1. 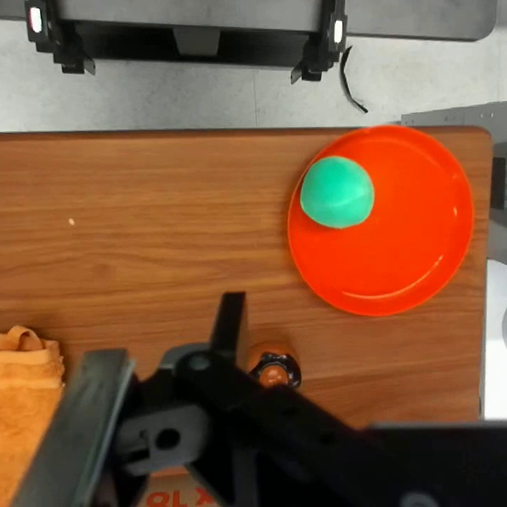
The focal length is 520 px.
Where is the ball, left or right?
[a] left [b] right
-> [b] right
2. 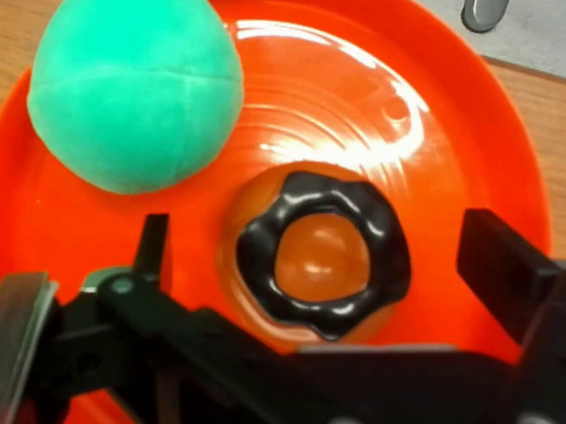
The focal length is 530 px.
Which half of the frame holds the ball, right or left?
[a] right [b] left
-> [b] left
